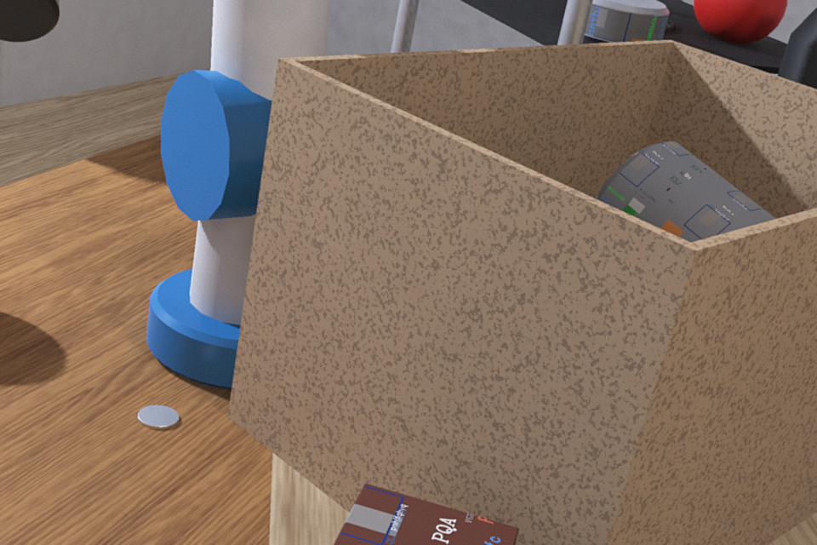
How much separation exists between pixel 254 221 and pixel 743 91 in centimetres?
37.1

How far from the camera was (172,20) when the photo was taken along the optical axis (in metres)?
4.280

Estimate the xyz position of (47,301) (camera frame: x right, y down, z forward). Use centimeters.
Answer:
(-24.4, 1.9, 79.3)

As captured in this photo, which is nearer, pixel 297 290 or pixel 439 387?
pixel 439 387

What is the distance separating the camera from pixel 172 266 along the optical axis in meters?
0.880

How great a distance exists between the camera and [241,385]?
686mm

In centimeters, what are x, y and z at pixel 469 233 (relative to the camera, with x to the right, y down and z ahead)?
(2.8, -1.8, 54.1)

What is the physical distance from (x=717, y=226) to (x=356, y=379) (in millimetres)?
215

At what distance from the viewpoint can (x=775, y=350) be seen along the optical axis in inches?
22.19

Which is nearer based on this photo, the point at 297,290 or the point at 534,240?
the point at 534,240

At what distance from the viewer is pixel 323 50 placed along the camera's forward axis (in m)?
0.702

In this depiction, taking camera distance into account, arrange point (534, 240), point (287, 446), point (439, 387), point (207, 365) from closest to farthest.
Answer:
point (534, 240) < point (439, 387) < point (287, 446) < point (207, 365)

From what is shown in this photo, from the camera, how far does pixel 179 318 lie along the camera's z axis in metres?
0.728

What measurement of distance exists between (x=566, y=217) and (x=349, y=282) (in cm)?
14.6

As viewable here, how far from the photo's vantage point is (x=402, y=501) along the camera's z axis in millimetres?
514

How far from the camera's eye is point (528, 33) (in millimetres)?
966

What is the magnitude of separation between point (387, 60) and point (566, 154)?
0.212 metres
